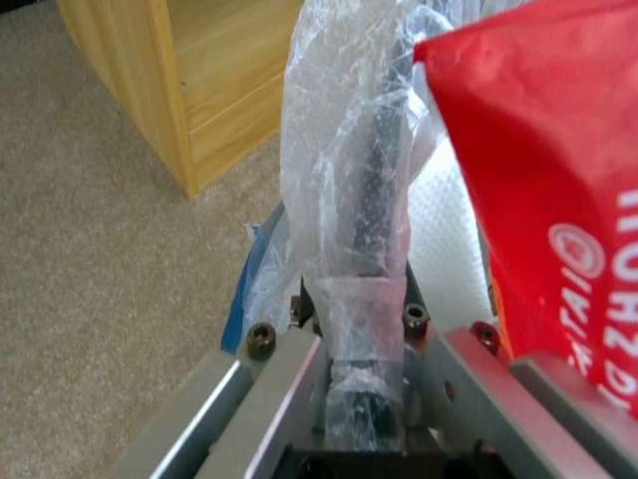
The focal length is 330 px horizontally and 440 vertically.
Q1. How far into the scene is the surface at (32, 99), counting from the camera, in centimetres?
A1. About 53.1 cm

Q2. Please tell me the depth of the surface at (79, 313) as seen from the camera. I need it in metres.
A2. About 0.399 m

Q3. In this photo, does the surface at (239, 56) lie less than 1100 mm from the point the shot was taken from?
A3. Yes

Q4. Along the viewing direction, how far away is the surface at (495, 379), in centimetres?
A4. About 7.5 cm

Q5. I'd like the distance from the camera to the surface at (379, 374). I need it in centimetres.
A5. About 9.4 cm

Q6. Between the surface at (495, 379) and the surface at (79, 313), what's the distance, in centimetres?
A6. About 46.9 cm

